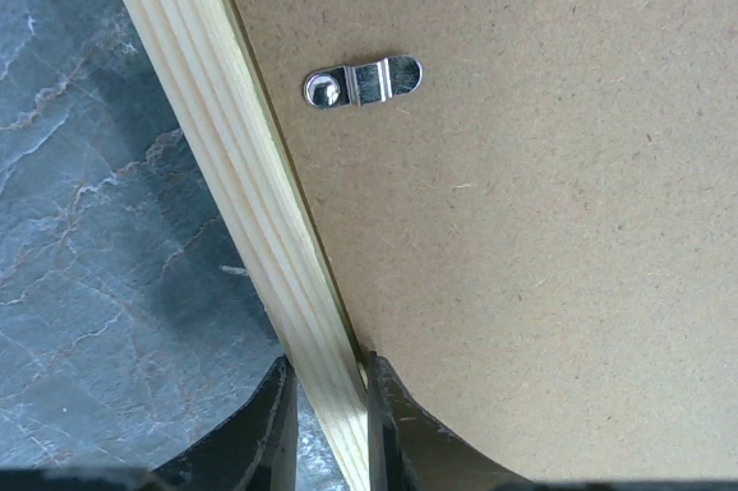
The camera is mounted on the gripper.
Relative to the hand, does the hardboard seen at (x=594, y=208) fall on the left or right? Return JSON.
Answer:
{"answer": "right"}
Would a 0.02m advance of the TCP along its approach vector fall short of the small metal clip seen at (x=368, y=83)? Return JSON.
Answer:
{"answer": true}
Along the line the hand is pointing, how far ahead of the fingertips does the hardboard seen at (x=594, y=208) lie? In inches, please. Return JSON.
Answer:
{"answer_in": 1.1}
